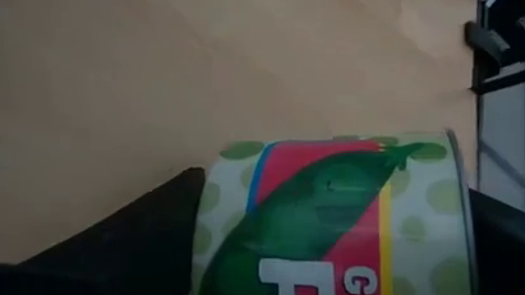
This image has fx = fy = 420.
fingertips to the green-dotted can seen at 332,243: 3 cm
